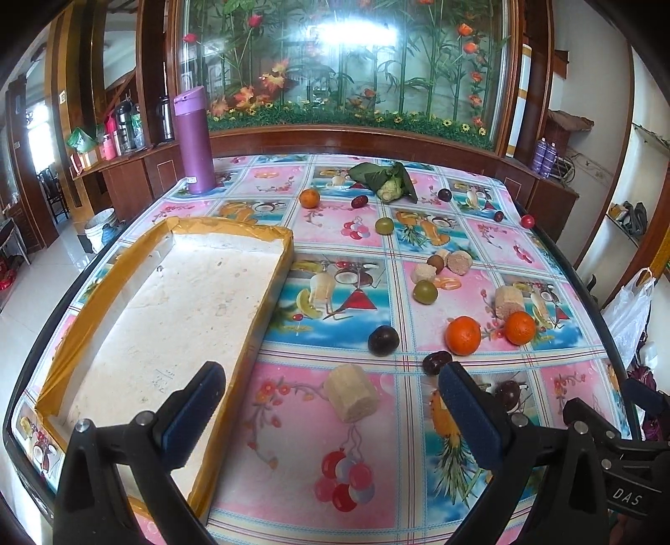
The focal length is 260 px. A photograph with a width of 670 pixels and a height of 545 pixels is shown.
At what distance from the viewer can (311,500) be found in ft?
0.413

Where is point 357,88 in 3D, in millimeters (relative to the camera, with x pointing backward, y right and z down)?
(-988, 133, -995)

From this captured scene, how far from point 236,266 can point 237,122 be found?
1.224 m

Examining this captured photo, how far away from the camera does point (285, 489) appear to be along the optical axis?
13.1cm

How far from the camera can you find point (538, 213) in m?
1.060

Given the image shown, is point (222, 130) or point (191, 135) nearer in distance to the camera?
point (191, 135)

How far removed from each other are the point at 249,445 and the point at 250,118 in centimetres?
140.0

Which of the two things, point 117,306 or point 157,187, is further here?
point 157,187

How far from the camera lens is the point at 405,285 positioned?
274 millimetres

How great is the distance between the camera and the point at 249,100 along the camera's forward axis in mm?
1000

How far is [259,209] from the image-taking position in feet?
1.271

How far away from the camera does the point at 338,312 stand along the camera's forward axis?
24.4 centimetres

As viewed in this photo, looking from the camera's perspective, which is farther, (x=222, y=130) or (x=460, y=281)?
(x=222, y=130)

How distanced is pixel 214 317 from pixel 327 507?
192 mm

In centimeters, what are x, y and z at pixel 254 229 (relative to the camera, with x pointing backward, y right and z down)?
(-28.3, -8.8, -6.9)

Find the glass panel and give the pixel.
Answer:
(347, 33)

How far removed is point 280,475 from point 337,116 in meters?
1.365

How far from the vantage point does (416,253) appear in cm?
31.5
